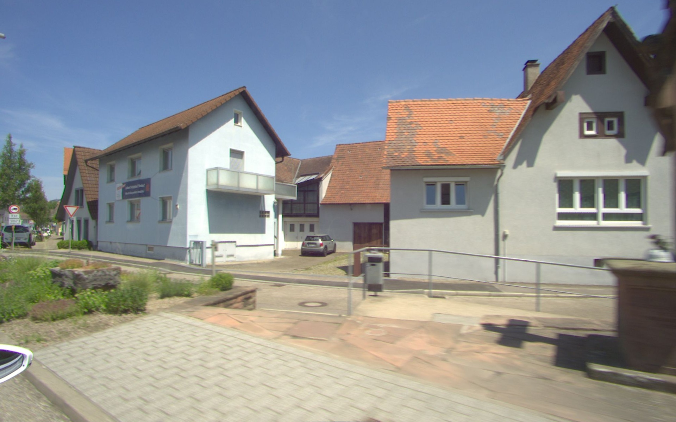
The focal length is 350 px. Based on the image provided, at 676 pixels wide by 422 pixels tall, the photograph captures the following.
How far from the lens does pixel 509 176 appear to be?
12.6 metres

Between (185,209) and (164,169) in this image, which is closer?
(185,209)

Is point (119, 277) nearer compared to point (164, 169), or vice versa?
point (119, 277)

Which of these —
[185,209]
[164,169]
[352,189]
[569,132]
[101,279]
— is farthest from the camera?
[352,189]

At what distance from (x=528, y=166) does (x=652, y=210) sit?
169 inches

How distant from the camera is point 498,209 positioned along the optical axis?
1248cm

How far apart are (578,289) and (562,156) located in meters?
4.52

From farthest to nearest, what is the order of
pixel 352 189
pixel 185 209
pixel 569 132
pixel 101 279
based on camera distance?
pixel 352 189, pixel 185 209, pixel 569 132, pixel 101 279

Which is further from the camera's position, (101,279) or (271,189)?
(271,189)

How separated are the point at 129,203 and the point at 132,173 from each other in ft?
5.82

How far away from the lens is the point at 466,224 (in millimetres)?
12754

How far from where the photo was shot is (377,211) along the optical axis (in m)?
26.0

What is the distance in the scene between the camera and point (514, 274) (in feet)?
40.8

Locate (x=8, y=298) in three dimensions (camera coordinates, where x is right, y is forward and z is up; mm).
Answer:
(-5010, 5249, -1181)

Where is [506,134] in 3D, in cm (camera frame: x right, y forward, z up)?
(660, 1356, 311)

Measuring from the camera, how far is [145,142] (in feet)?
61.8

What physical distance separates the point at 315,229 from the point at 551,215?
18.8m

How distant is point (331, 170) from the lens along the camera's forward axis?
2924cm

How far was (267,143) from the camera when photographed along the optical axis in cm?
2072

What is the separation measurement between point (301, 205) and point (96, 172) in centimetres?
1646

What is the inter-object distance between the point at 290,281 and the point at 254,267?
4.50 m

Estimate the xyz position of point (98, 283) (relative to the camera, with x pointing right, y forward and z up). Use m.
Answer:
(-4.20, 6.05, -1.12)

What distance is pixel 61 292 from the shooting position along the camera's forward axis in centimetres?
581
